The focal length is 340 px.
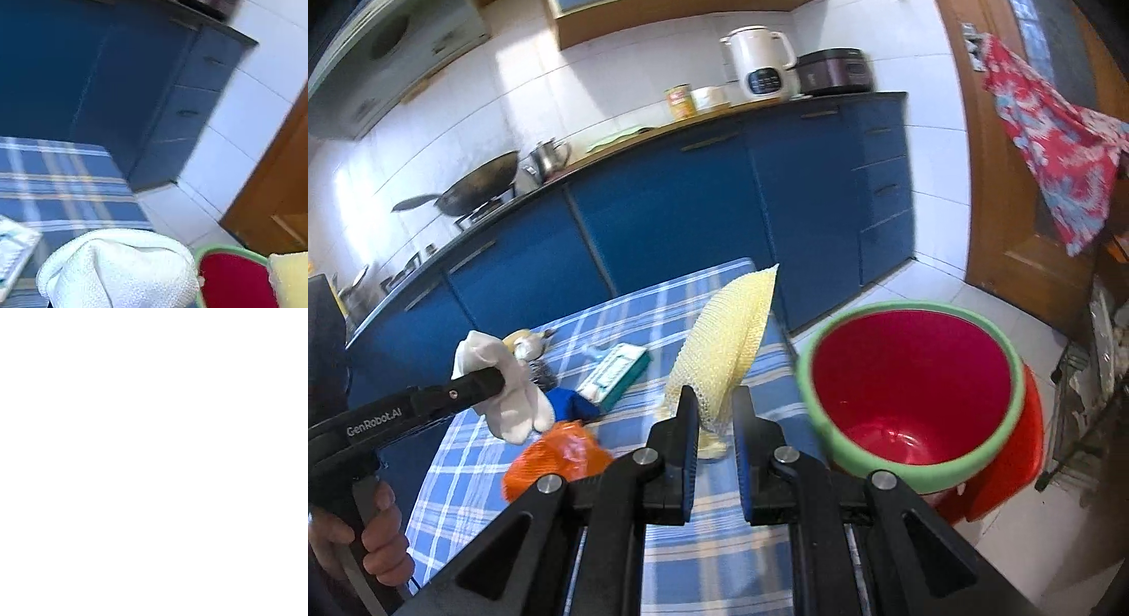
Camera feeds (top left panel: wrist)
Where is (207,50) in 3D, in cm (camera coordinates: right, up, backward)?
(19.6, 37.3, -120.0)

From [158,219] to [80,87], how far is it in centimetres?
72.5

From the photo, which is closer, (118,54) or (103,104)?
(118,54)

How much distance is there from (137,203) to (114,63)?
0.564 m

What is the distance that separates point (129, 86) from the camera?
3.312ft

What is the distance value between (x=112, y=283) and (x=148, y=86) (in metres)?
1.021

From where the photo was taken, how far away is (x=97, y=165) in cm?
48.0

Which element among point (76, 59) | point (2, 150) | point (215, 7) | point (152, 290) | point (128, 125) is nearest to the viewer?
point (152, 290)

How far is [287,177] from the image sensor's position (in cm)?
133.6

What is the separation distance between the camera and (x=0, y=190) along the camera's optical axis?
34.8cm

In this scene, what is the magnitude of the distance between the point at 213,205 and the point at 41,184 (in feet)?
4.208

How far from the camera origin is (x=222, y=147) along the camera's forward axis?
1.530 m

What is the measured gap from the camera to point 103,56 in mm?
858

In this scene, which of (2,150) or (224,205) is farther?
(224,205)

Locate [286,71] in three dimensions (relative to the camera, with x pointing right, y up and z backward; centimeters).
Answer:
(54.1, 35.0, -131.1)

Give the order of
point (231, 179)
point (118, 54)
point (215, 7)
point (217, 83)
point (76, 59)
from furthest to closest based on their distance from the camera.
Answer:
1. point (231, 179)
2. point (217, 83)
3. point (215, 7)
4. point (118, 54)
5. point (76, 59)

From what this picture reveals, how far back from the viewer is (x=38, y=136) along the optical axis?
0.857 m

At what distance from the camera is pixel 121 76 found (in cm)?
95.9

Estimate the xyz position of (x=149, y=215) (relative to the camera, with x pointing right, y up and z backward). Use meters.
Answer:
(-0.015, -0.250, -1.396)

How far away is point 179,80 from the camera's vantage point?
3.890 feet

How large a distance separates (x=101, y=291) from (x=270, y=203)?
1408 mm

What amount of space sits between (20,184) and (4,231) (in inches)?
4.01

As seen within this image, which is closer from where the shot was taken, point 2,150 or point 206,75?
point 2,150
